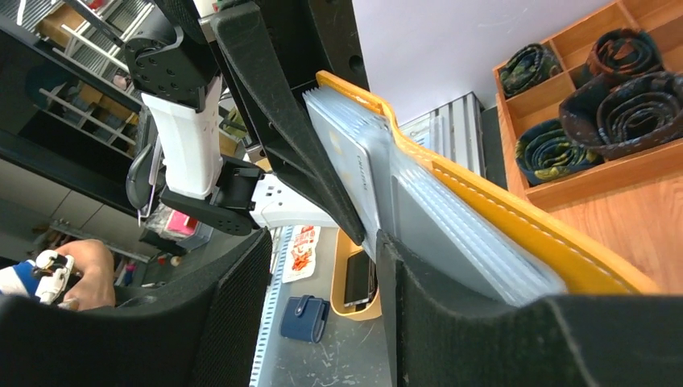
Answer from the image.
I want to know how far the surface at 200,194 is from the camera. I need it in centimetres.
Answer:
~43.8 cm.
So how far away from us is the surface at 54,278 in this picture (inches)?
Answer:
~30.5 in.
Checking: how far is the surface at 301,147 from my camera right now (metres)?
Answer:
~0.165 m.
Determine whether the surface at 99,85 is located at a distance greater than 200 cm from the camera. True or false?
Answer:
True.
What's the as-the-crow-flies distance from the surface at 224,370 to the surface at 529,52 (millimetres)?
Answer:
~576 mm.
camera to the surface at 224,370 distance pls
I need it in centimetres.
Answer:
~8.6 cm.
